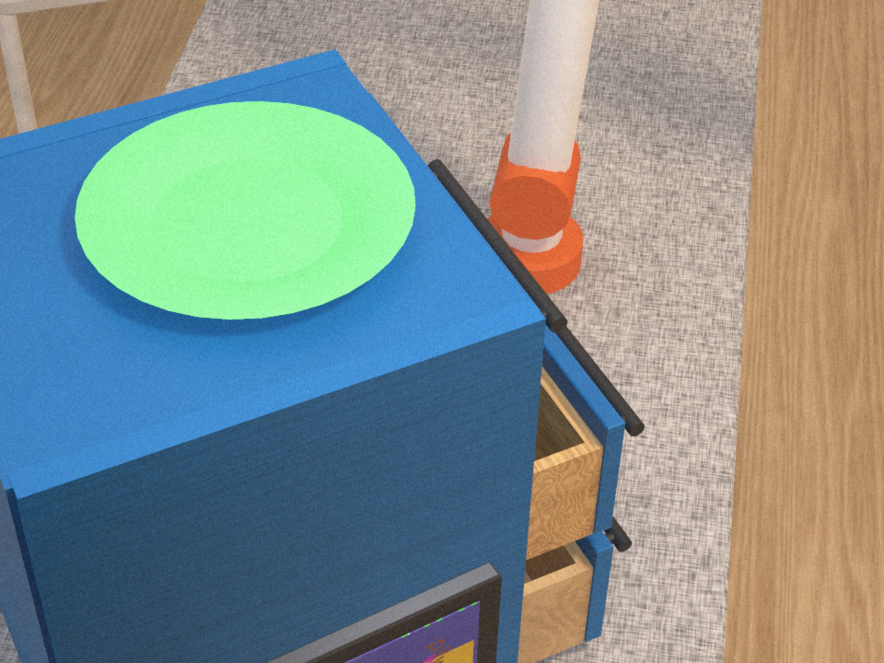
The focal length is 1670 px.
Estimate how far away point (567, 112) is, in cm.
127.2
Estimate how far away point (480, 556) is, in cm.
94.4
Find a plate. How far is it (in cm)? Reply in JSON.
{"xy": [245, 210], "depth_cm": 88.4}
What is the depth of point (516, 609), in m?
0.998
